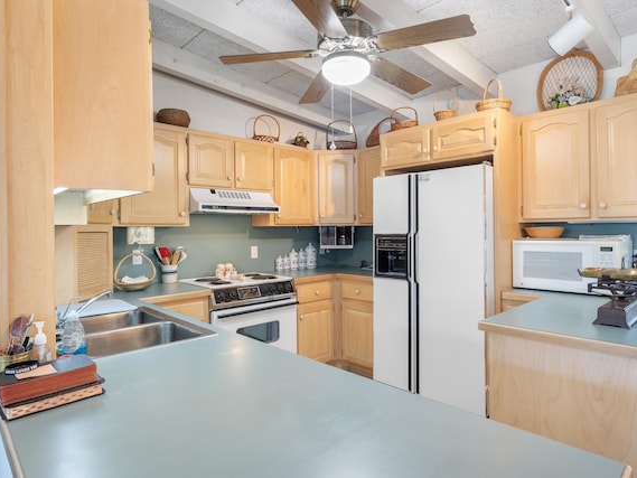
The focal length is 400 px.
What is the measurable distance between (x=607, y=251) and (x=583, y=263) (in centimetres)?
14

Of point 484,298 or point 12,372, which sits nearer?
point 12,372

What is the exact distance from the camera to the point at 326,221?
4.00 meters

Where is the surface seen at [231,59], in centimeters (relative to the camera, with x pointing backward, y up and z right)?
(-208, 94, -46)

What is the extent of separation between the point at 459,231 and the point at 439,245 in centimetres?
18

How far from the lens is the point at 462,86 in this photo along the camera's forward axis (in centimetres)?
353

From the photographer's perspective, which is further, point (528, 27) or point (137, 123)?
point (528, 27)

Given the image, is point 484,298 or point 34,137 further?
point 484,298

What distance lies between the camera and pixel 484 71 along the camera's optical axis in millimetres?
3172

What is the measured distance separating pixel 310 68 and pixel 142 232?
1801mm

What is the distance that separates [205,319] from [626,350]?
2.42 meters

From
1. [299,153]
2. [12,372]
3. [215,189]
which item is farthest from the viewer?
[299,153]

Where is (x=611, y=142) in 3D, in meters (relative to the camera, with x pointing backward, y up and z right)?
(-2.50, 0.60, 1.84)

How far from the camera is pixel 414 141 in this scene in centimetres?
311

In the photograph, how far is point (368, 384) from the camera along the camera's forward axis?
3.67 ft

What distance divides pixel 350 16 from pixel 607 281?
72.0 inches

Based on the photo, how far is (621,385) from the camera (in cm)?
160

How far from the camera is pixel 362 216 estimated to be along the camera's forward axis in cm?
397

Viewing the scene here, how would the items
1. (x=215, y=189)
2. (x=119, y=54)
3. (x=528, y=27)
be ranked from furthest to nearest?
(x=215, y=189)
(x=528, y=27)
(x=119, y=54)

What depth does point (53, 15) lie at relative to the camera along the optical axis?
3.80 feet

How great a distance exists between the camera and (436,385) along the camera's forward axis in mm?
2832

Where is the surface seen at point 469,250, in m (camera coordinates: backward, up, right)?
(-2.65, -0.07, 1.00)

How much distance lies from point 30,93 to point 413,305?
2531 millimetres
